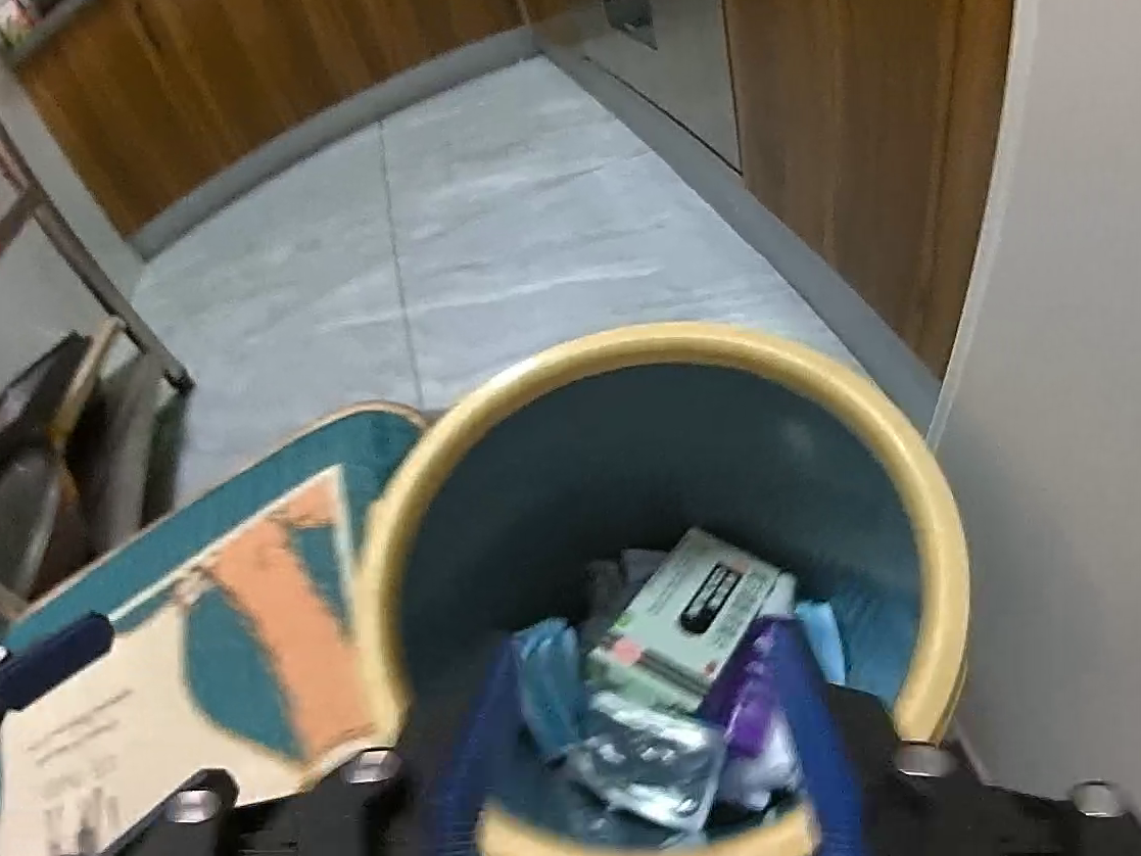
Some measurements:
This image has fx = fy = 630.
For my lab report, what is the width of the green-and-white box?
7 cm
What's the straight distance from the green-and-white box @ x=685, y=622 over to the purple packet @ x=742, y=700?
6 cm
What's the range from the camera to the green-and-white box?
38 cm
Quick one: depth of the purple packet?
35 cm
